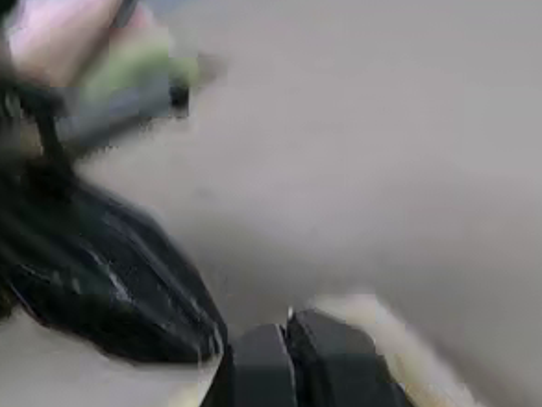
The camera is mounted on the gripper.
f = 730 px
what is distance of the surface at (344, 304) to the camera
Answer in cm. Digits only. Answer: 25.7
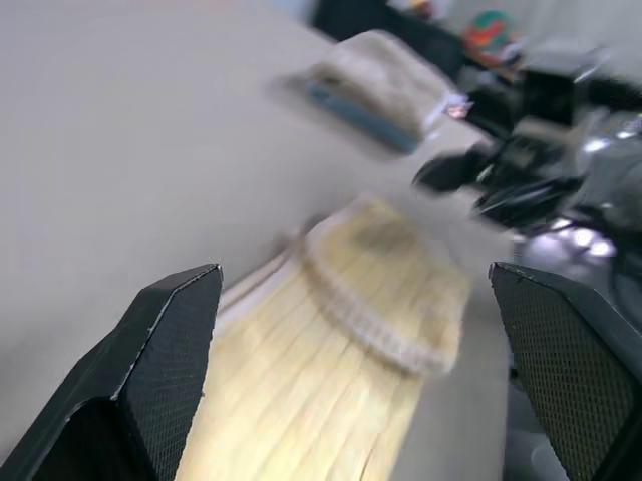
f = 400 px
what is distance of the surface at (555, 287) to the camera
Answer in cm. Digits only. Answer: 7.6
